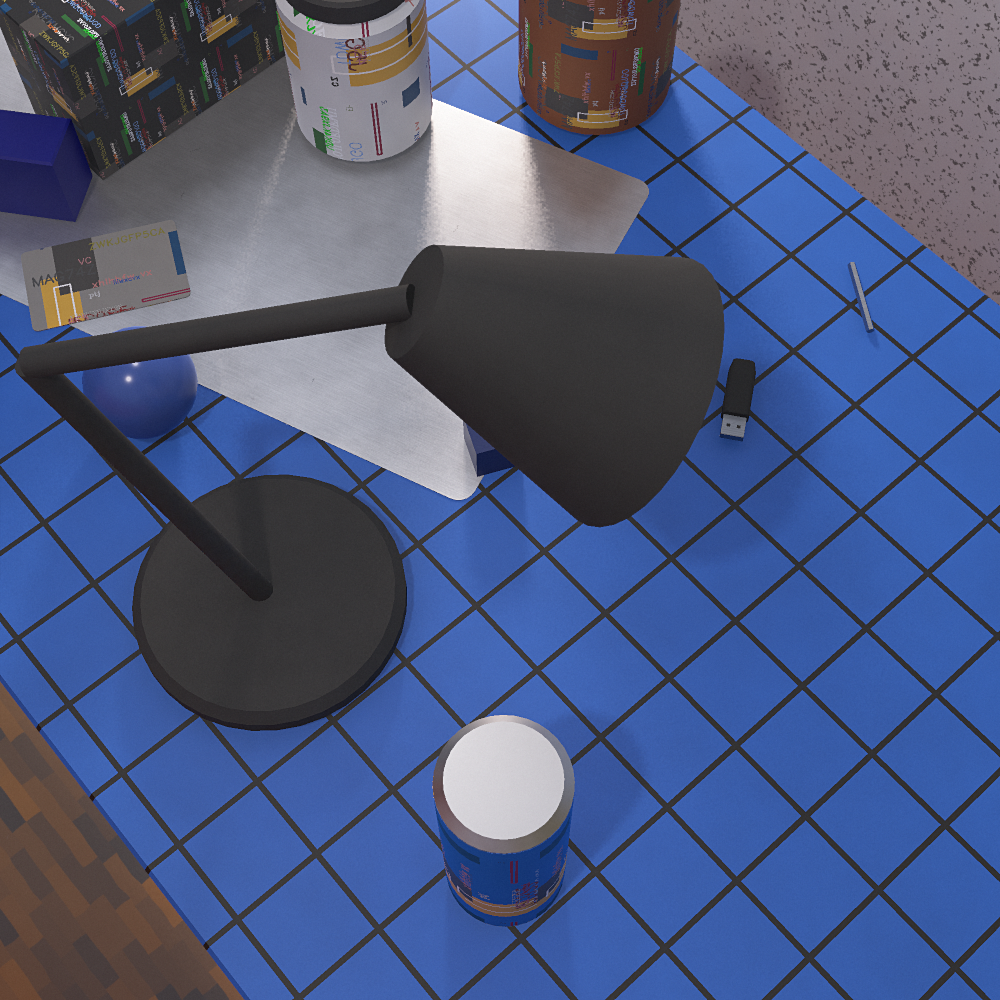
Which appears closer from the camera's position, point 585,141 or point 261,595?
point 261,595

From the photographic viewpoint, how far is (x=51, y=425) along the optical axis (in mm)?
791

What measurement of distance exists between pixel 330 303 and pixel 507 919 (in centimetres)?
29.1

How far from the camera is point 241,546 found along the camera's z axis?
0.738 m

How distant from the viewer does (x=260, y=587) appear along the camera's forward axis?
28.19 inches

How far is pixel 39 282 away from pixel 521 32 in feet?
0.979

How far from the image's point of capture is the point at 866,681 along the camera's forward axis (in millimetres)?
722

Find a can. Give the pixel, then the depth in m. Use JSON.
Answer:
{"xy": [504, 817], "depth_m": 0.557}

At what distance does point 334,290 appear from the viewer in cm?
82.8

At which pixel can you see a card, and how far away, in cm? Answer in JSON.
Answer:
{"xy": [104, 275], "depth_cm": 83.3}

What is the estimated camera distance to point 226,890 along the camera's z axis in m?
0.679

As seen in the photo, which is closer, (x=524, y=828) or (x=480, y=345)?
(x=480, y=345)

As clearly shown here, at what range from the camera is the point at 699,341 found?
50.0 centimetres

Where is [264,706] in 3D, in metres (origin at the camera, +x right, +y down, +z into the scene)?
(-0.108, 0.095, 0.700)

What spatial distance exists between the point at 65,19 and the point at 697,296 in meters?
0.448

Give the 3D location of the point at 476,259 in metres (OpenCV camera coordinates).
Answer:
(-0.008, -0.078, 0.496)

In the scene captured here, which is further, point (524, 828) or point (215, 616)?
point (215, 616)

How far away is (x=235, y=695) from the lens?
27.65 inches

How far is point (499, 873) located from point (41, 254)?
17.93 inches
